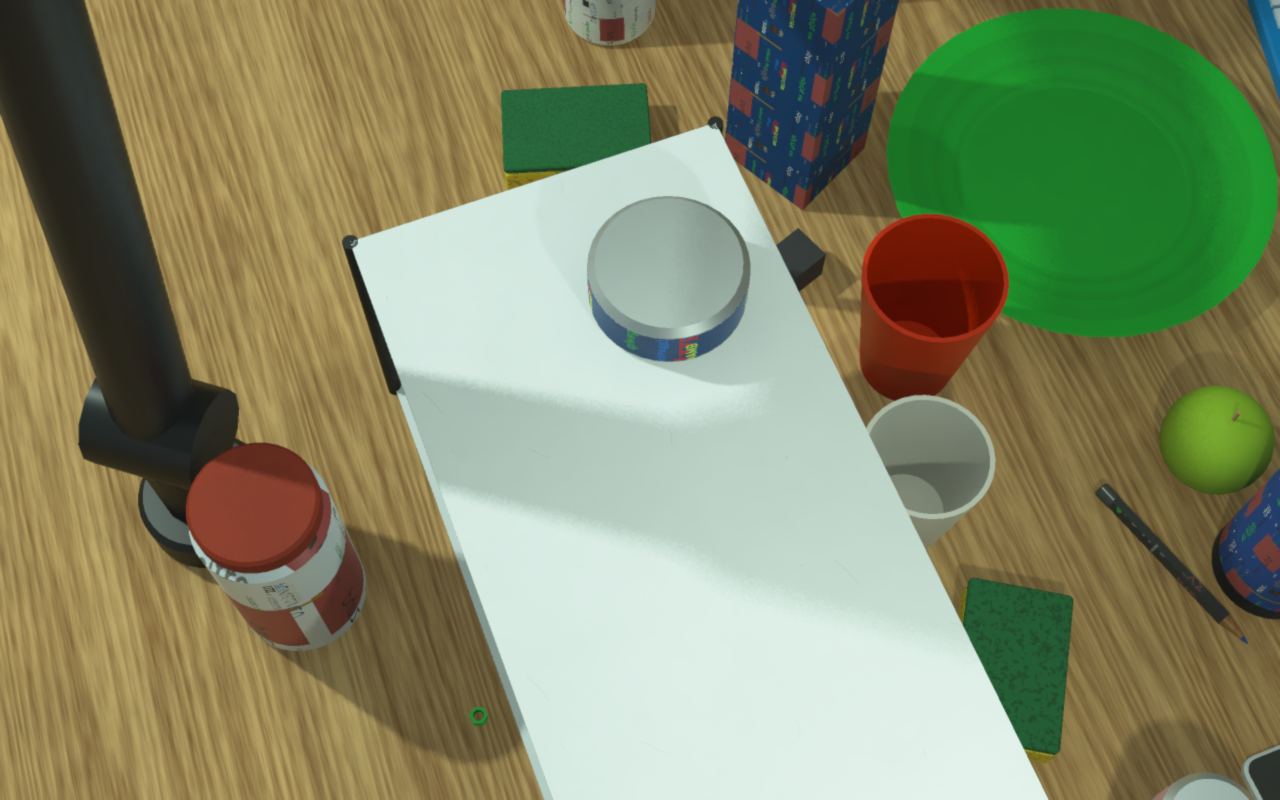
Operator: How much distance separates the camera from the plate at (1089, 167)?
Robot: I'd estimate 112 cm.
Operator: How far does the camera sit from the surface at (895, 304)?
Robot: Approximately 105 cm.
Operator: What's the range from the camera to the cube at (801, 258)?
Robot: Maybe 106 cm.
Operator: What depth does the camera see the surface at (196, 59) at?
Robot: The surface at (196, 59) sits about 116 cm away.
